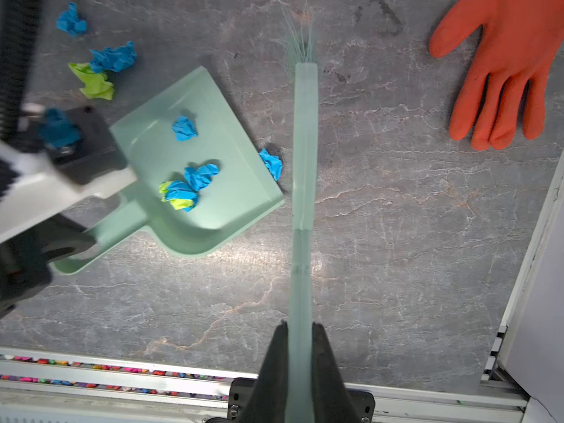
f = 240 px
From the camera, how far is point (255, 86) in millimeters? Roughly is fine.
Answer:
244 mm
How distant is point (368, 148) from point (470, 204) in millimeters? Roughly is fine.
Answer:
137 mm
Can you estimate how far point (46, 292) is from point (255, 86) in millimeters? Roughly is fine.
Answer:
339 mm
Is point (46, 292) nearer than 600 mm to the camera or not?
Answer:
yep
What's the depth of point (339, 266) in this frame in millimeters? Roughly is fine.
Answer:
286 mm
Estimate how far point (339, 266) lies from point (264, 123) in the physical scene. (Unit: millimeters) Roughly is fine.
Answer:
178 mm
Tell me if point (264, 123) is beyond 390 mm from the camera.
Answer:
nope
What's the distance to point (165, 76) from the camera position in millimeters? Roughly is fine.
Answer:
246 mm
